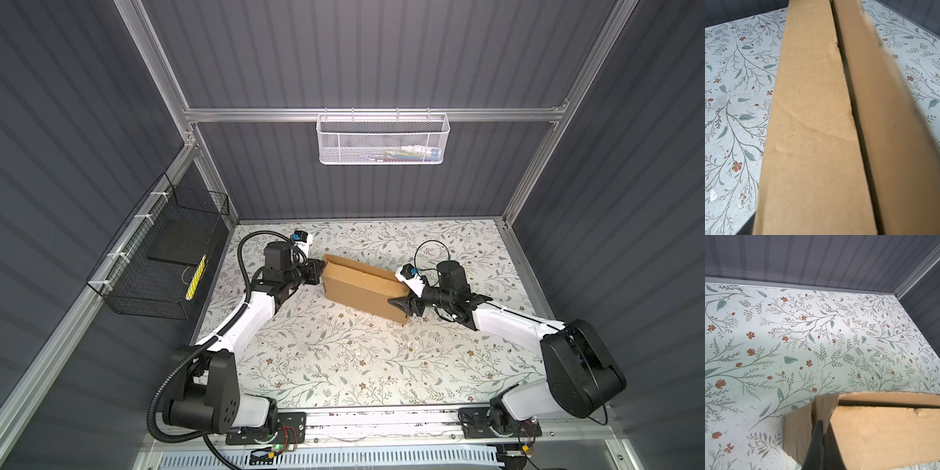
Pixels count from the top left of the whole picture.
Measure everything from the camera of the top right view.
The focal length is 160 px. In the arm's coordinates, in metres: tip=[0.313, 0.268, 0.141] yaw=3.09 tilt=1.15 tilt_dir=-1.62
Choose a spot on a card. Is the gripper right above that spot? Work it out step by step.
Card: at (815, 149)
Going straight down, the gripper lands at: (823, 207)
Gap right in the image ≈ -0.003 m
Gap up in the image ≈ 0.016 m
Image right, in the arm's axes = (cos(yaw), sin(yaw)) = (cos(3.09), sin(3.09)) = (-0.999, 0.052)
Image up, in the arm's axes = (-sin(yaw), cos(yaw)) = (-0.052, -0.999)
Move = gap right × image right + gap up × image up = -0.003 × (-0.999, 0.052) + 0.016 × (-0.052, -0.999) = (0.002, -0.016) m
New position = tip + move = (0.313, 0.268) + (0.002, -0.016) = (0.315, 0.252) m
Distance to move = √(0.002² + (-0.016)²) = 0.016 m
Lined up (within 0.02 m)? 0.016 < 0.02, so yes
